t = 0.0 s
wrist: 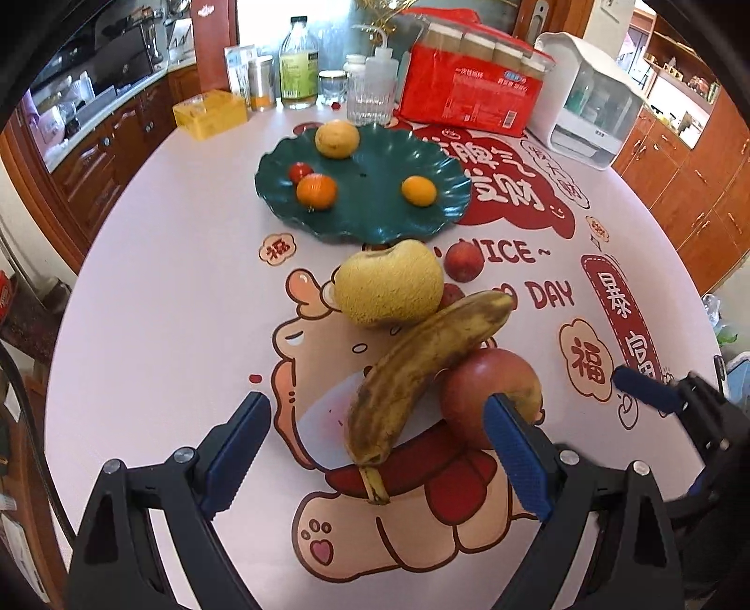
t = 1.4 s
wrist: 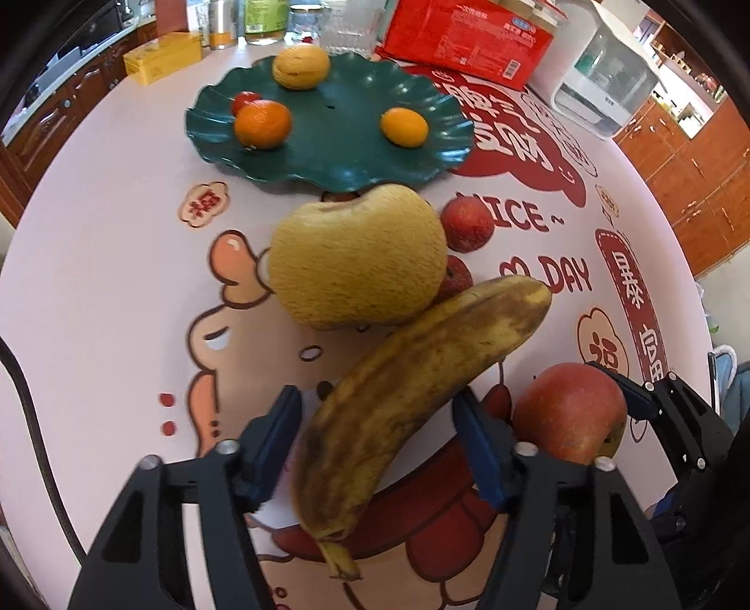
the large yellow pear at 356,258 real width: 1.8 inches
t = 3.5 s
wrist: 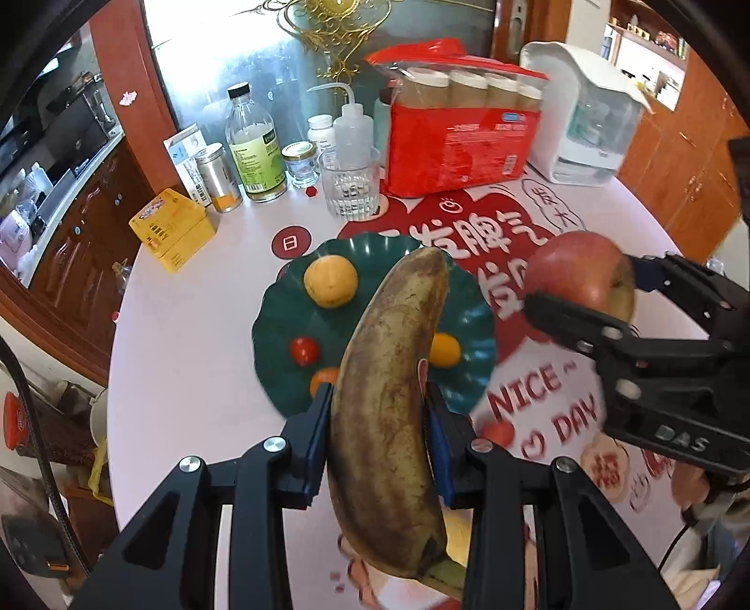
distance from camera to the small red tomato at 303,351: 10.3 inches
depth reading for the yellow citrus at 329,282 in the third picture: 10.8 inches
